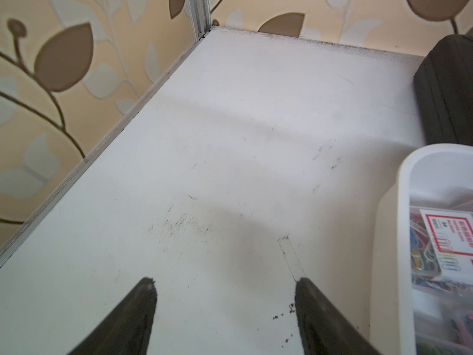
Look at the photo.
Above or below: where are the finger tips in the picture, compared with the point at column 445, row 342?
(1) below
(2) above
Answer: 2
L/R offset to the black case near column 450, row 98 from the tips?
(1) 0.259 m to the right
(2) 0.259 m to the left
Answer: 1
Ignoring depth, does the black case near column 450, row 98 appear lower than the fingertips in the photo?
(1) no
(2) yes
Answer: 1
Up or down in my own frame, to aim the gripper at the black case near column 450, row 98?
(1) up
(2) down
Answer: 1
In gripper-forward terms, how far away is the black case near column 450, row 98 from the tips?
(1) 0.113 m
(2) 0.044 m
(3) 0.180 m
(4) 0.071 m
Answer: 3
